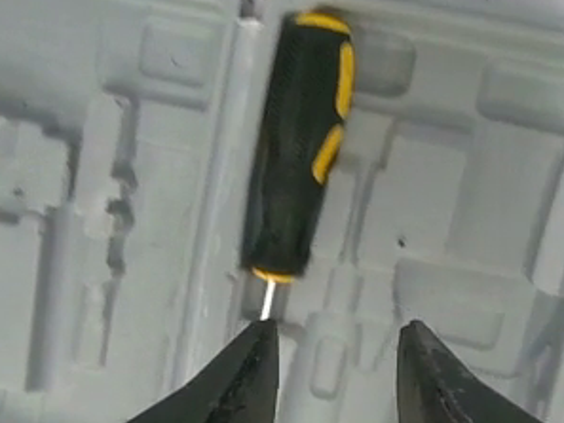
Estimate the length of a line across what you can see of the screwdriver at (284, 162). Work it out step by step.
Actual span ≈ 2.3 cm
Opposite edges: (256, 157), (328, 171)
Apparent span = √((328 − 256)² + (171 − 157)²) = 73 px
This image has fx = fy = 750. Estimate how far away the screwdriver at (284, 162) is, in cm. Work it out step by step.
Distance = focal length × actual span / apparent span = 750 × 2.3 / 73 = 23.6 cm
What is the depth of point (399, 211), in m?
0.244
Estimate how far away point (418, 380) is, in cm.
11.1
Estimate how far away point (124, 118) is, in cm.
25.1
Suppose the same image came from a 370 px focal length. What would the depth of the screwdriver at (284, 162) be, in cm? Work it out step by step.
Distance = focal length × actual span / apparent span = 370 × 2.3 / 73 = 11.7 cm
